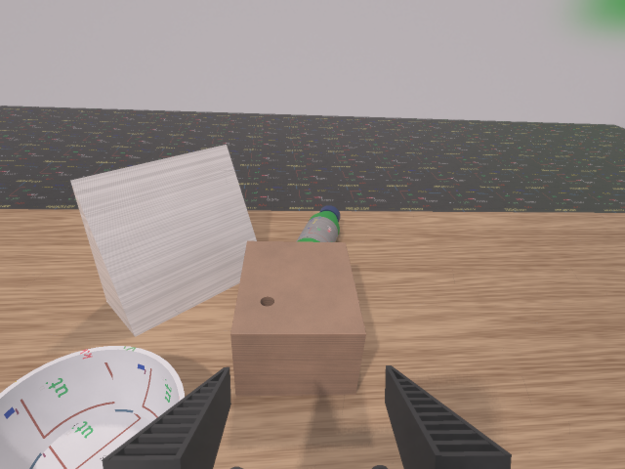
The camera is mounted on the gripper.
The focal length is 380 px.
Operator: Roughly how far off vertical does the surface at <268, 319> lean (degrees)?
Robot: ~90 degrees
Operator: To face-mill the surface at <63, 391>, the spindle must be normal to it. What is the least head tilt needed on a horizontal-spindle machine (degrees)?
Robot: ~20 degrees
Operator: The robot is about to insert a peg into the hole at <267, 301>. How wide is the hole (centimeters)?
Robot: ~1 cm
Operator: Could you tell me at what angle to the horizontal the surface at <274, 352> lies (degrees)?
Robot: ~90 degrees
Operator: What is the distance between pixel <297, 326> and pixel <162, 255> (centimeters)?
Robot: ~17 cm
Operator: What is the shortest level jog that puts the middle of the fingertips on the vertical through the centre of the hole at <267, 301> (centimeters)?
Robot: ~13 cm
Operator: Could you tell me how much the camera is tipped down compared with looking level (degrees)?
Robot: ~31 degrees
